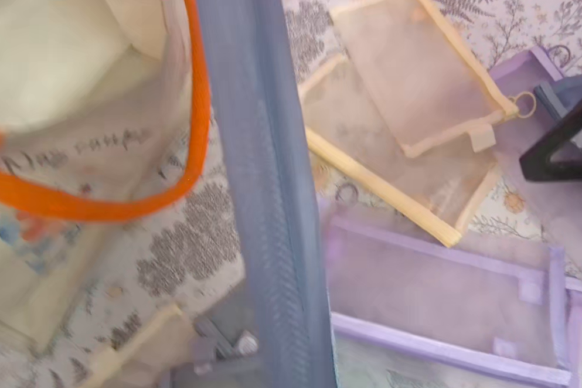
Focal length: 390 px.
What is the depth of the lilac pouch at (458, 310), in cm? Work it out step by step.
True span ≈ 12.9 cm
Edges: (437, 381), (482, 235)
Span in pixels = sqrt((482 - 437)^2 + (381 - 235)^2) = 153 px
Depth = focal length * true span / span in pixels = 390 * 12.9 / 153 = 32.9 cm
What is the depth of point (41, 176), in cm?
24.9
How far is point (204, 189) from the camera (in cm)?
40.4
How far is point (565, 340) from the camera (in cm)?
32.6
